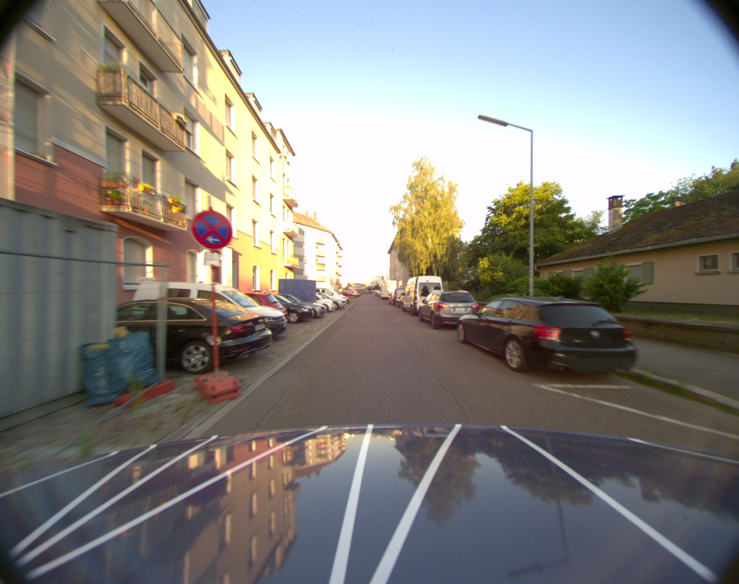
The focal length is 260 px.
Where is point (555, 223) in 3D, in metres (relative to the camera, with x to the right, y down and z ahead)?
(19.00, -7.30, 26.76)

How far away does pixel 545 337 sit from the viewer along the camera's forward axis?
412 centimetres

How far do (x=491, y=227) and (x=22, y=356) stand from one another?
37050 mm

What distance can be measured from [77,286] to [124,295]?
2.87 ft

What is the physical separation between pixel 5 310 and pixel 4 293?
189mm

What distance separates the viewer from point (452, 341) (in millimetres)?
8391

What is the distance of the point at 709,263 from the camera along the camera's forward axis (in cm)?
1148

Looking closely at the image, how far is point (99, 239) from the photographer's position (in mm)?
3824

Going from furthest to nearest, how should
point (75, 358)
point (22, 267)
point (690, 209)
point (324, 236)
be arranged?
point (324, 236), point (690, 209), point (75, 358), point (22, 267)

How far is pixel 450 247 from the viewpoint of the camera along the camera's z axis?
2794 centimetres

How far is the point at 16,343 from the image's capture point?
298 cm

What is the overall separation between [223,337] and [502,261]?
835 inches

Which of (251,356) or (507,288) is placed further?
(507,288)

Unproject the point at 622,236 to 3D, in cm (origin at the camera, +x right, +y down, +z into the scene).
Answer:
(1655, -383, 1705)

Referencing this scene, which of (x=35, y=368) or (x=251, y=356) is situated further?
(x=251, y=356)

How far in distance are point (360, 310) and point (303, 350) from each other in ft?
46.8

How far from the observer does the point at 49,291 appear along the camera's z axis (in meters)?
3.25

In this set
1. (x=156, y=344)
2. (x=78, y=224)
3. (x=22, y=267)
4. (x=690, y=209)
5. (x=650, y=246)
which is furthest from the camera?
(x=690, y=209)

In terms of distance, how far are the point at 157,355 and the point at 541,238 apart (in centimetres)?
2917

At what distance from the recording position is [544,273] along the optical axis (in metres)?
22.0

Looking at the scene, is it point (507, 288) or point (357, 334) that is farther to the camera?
point (507, 288)

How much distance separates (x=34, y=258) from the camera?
3134 mm

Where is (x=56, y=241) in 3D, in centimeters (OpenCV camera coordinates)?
(-405, -69, 335)
